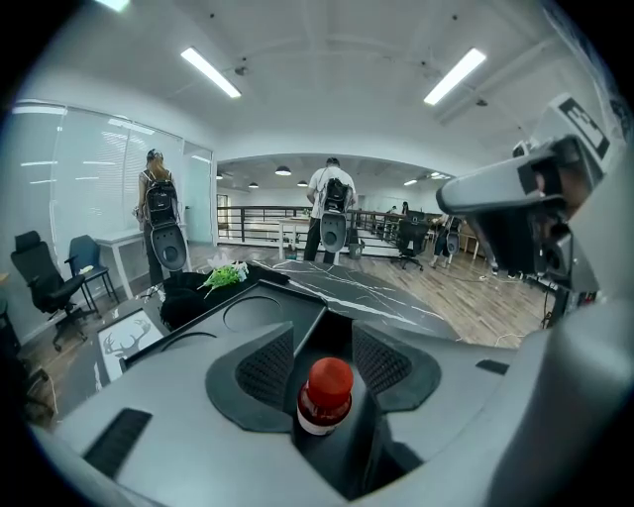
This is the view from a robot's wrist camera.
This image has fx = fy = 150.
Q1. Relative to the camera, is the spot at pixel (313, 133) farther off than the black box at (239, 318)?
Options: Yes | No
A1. Yes

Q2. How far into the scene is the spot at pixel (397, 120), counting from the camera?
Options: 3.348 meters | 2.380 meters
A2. 2.380 meters

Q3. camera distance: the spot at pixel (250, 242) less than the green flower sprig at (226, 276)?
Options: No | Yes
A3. No

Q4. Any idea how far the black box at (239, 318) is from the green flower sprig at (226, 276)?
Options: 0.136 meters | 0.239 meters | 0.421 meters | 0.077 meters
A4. 0.239 meters

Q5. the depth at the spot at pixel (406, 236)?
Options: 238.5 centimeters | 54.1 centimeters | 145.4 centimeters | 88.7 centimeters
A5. 238.5 centimeters

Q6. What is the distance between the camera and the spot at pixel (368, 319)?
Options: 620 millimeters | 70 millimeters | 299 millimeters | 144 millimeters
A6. 299 millimeters

